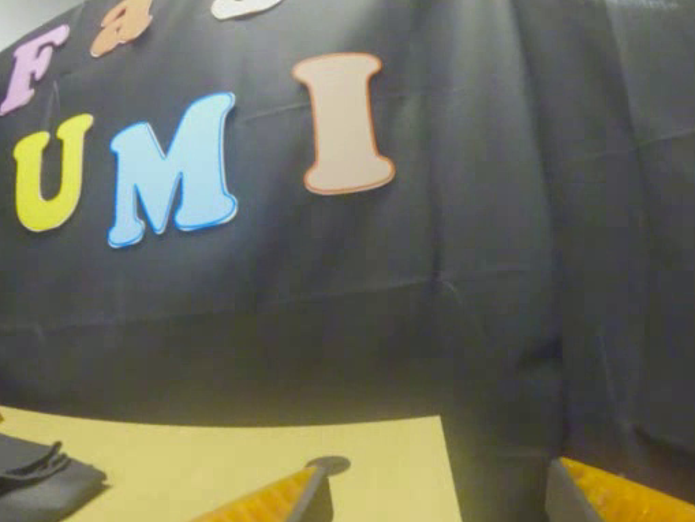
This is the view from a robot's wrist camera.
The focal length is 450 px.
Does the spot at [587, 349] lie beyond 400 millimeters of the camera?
Yes
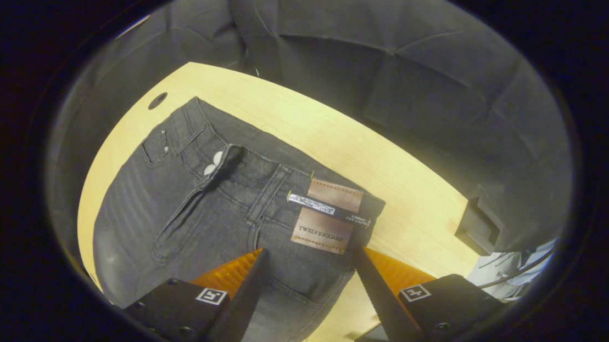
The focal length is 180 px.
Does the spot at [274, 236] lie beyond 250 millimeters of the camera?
No
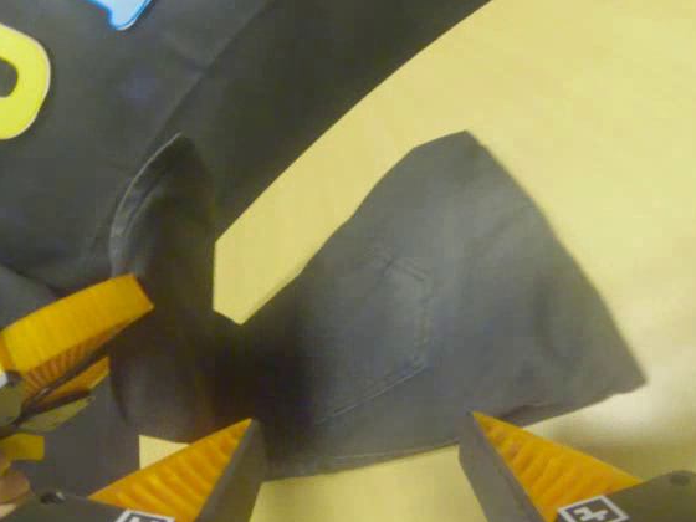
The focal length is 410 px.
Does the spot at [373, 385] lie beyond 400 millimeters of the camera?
No
